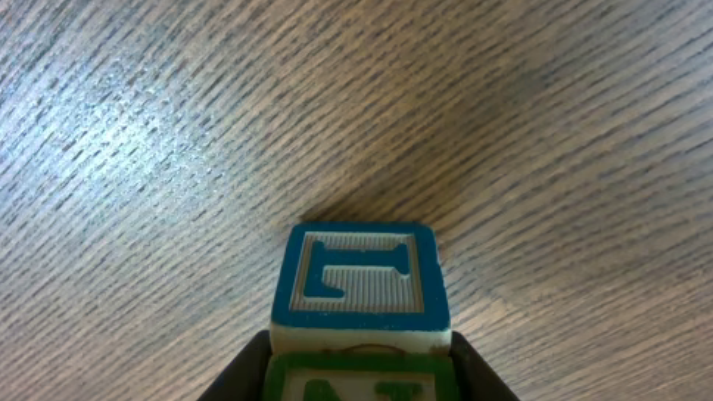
What's the range from the camera to the tower at column 361, row 285? -> In this image, the depth of the tower at column 361, row 285 is roughly 87 millimetres.
What's the depth of the point at column 93, row 333 in this frame? -> From the viewpoint of this photo, the point at column 93, row 333 is 123 millimetres away.
Checking: how far is the point at column 137, row 223 from my camera right now? -> The photo places the point at column 137, row 223 at a depth of 105 millimetres.
What distance is the point at column 148, row 5 from the camera at? -> From the viewpoint of this photo, the point at column 148, row 5 is 81 millimetres away.
Let me know the depth of the point at column 401, row 270. -> The point at column 401, row 270 sits 90 millimetres from the camera.
